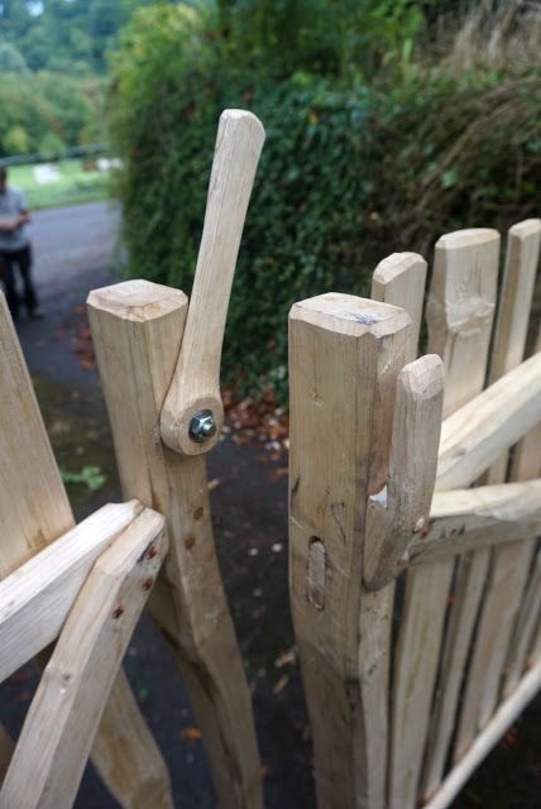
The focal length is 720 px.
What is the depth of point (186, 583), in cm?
72.5
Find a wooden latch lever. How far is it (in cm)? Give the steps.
Location: (211, 290)
Opposite edges: (183, 454), (242, 110)
Size in pixels = √((242 - 183)² + (454 - 110)²) = 349 px
Real size ≈ 30.1 cm
Distance from the camera = focal length × real size / size in pixels = 720 × 30.1 / 349 = 62.1 cm
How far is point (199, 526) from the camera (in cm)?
71.7
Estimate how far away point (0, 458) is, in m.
0.585
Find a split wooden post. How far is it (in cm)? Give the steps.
Location: (430, 583)
Opposite edges: (400, 805), (480, 229)
Size in pixels = √((480 - 400)² + (805 - 229)²) = 582 px
Real size ≈ 65.2 cm
Distance from the camera = focal length × real size / size in pixels = 720 × 65.2 / 582 = 80.7 cm
